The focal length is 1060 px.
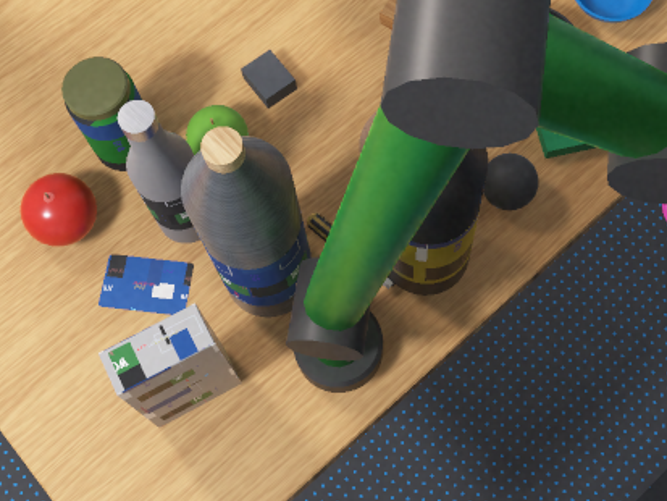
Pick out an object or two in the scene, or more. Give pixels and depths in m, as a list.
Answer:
- block (268, 78): 1.095 m
- bottle (157, 168): 0.912 m

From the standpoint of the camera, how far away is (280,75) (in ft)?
3.60

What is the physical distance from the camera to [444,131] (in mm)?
440

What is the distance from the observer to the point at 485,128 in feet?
1.42

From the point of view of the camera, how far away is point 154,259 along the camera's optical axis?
3.486 ft

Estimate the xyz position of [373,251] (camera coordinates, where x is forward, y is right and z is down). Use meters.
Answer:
(0.642, 0.025, 0.000)

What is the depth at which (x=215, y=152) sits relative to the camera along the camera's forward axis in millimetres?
756

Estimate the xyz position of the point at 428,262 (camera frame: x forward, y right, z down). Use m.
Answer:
(0.936, 0.084, 0.011)

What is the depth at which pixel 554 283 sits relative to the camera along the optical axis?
6.545 ft

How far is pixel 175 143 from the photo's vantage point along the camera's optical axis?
91.9 centimetres

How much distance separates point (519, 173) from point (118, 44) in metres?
0.46

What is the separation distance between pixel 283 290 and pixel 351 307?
200 mm

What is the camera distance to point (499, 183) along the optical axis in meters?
1.01
